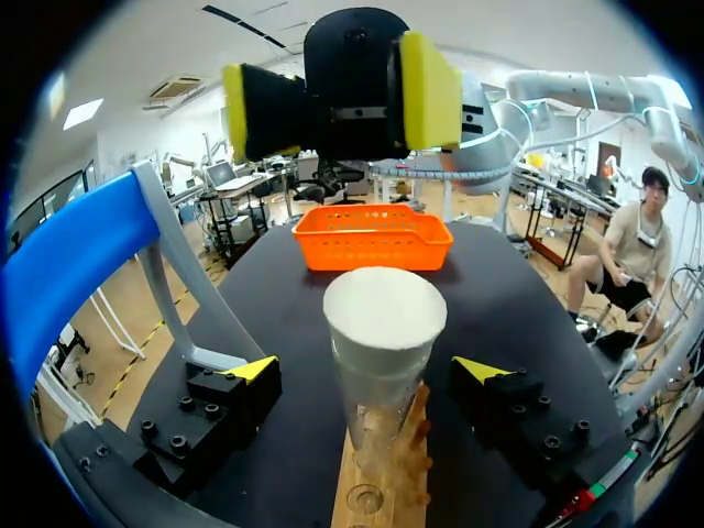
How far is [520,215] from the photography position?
117.68 inches

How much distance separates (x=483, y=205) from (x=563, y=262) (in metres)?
1.963

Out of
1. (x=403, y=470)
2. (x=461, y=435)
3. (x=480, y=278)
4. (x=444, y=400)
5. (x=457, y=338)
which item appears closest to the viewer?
(x=403, y=470)

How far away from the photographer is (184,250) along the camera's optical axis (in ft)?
0.518

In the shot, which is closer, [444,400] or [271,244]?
[444,400]

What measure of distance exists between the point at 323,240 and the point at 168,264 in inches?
117.13

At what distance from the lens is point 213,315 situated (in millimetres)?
187

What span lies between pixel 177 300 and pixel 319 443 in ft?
7.073

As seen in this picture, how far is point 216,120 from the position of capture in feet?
13.373

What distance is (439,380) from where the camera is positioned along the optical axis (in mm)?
245

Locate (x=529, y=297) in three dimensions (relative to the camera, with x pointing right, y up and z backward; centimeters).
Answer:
(30.6, -4.1, -35.0)

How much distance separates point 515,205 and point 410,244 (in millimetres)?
4198

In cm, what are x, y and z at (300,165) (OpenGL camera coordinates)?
(-102.0, 179.9, -343.5)

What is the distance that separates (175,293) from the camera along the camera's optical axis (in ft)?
5.587

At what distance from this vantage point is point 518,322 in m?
0.305

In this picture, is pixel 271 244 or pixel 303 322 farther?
pixel 271 244

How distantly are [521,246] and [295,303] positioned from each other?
226.1cm

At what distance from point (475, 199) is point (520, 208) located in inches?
33.75

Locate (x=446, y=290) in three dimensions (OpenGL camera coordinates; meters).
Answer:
(0.142, -0.027, -0.384)

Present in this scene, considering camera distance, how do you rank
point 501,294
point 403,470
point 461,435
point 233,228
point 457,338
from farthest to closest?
point 233,228 → point 501,294 → point 457,338 → point 461,435 → point 403,470

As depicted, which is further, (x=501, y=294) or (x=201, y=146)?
(x=201, y=146)

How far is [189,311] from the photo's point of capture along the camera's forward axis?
1.486 metres

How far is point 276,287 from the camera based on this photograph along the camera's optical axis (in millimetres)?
415
